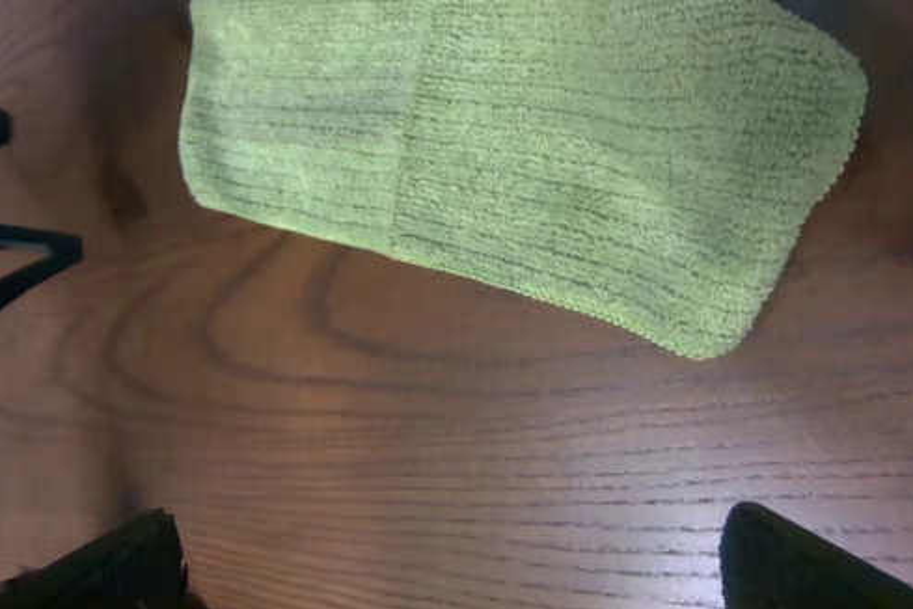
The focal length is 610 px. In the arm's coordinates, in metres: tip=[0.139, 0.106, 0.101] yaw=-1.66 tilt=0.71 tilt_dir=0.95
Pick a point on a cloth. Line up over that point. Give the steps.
Cloth: pixel (576, 149)
Spot straight below the gripper: (661, 418)
Gap right in the picture ≈ -0.029 m
Gap up in the picture ≈ 0.084 m
Picture right, in the arm's axes = (cos(yaw), sin(yaw)) = (cos(-1.66), sin(-1.66)) = (-0.089, -0.996)
Picture up, in the arm's axes = (-sin(yaw), cos(yaw)) = (0.996, -0.089)
Move = gap right * picture right + gap up * picture up = -0.029 * (-0.089, -0.996) + 0.084 * (0.996, -0.089) = (0.086, 0.021) m
New position = tip + move = (0.139, 0.106) + (0.086, 0.021) = (0.225, 0.127) m
Length of the move = sqrt(0.086^2 + 0.021^2) = 0.089 m
Lined up before moving (within 0.02 m)? 0.089 >= 0.02, so no
